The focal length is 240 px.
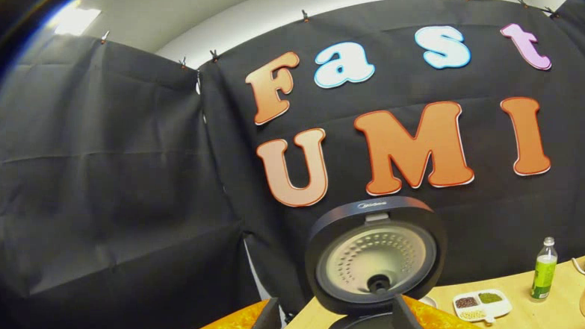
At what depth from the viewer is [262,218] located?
1063 mm

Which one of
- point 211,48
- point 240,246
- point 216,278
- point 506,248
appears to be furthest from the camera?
point 211,48

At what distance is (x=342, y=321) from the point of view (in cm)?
34.7

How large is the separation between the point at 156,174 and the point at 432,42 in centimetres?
113.8

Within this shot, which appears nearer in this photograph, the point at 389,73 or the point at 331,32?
the point at 389,73

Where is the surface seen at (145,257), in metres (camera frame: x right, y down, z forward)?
(-0.491, 0.306, 0.611)

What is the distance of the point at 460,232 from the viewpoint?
590 mm

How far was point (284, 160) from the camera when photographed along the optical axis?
933 mm

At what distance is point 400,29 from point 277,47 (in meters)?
0.547

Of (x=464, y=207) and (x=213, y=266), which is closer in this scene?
(x=464, y=207)

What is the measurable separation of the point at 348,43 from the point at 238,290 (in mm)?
1297

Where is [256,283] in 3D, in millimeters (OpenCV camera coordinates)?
(-210, 687, 1091)

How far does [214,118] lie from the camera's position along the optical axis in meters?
1.147

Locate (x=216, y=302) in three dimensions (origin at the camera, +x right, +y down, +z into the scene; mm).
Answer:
(-343, 619, 794)

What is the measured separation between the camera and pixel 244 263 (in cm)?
105.7

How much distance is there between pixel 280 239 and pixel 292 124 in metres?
0.581

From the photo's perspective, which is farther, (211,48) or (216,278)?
(211,48)

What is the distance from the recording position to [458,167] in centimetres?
60.0

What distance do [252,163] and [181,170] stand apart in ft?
1.044

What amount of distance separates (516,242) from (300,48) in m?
1.213

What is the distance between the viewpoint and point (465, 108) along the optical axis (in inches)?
23.36

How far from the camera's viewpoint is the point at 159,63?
0.940 m

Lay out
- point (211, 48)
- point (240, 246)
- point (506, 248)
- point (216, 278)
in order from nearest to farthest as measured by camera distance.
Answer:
point (506, 248) < point (216, 278) < point (240, 246) < point (211, 48)
